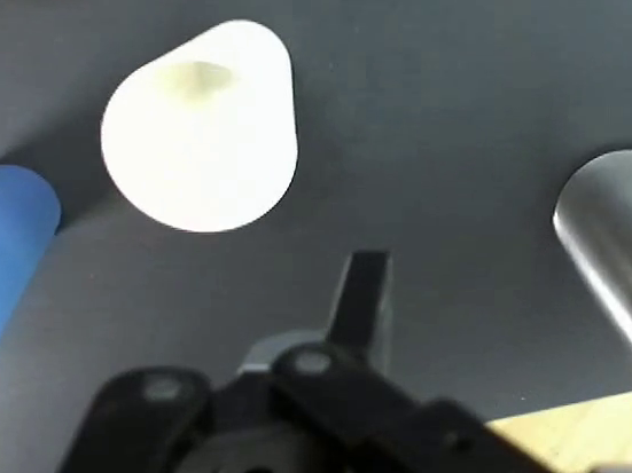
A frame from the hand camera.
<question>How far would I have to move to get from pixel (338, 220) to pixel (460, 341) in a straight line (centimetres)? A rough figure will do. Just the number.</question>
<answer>14</answer>
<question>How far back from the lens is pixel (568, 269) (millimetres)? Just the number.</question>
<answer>600</answer>
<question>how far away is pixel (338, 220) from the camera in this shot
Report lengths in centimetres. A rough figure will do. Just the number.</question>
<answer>59</answer>
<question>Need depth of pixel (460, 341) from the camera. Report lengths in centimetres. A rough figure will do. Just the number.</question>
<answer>63</answer>
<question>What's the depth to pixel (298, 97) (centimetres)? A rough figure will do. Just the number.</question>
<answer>56</answer>
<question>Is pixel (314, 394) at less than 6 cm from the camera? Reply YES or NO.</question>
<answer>NO</answer>
